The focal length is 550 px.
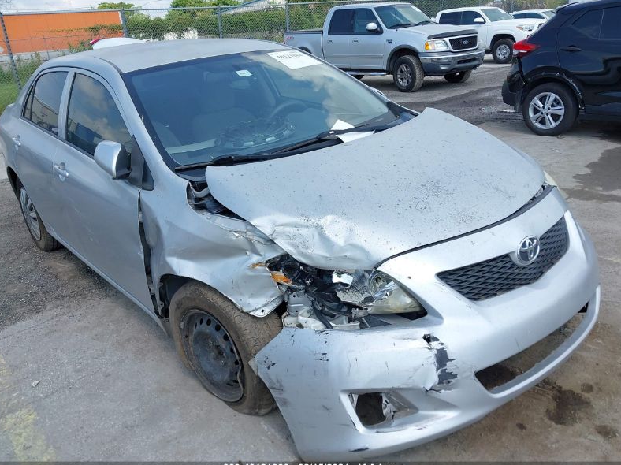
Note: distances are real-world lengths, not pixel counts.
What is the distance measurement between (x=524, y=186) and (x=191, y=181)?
1627 millimetres

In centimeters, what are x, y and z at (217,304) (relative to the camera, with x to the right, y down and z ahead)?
(-42, 33, 251)

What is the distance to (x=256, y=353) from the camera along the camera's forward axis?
2.39 metres

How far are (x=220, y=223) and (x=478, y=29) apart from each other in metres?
16.8

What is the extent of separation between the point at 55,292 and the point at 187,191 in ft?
7.28

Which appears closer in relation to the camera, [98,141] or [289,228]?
[289,228]

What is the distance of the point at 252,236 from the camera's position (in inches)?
93.5

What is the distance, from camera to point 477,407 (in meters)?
2.16

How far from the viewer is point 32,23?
1236 inches

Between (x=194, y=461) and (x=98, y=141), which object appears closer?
(x=194, y=461)

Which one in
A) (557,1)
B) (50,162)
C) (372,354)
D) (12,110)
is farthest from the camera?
(557,1)

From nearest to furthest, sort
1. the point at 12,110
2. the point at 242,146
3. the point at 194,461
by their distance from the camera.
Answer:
the point at 194,461
the point at 242,146
the point at 12,110

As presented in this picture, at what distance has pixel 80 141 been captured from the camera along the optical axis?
139 inches

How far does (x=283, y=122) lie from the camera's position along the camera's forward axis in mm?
3302

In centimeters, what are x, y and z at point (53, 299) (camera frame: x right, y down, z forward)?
(-193, 51, 416)

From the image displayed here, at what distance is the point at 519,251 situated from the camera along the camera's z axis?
2331 mm

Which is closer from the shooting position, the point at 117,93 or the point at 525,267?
the point at 525,267

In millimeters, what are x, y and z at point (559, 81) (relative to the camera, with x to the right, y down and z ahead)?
(3225, -1951, 7089)

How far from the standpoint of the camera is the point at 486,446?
2.48 meters

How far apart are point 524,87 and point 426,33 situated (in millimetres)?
5234

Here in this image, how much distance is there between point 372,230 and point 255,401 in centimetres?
101

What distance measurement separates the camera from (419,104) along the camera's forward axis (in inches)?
429

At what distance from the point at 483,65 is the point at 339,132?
1573 centimetres
